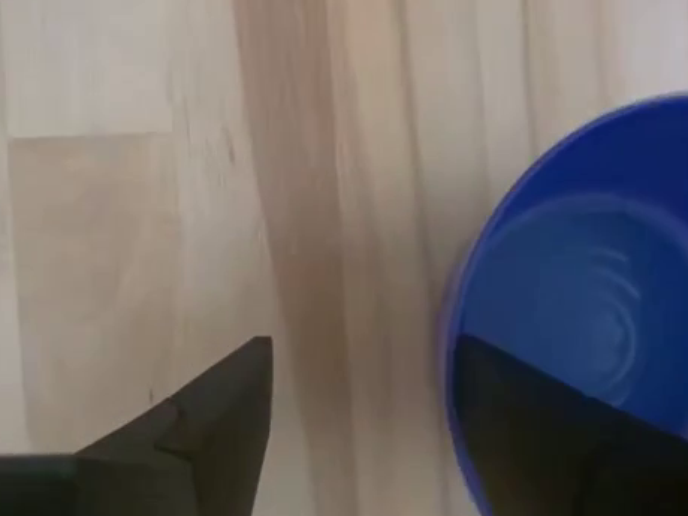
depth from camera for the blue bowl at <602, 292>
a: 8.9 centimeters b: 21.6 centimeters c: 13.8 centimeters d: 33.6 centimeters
c
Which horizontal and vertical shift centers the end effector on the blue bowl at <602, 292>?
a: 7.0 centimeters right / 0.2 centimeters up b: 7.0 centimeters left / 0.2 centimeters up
a
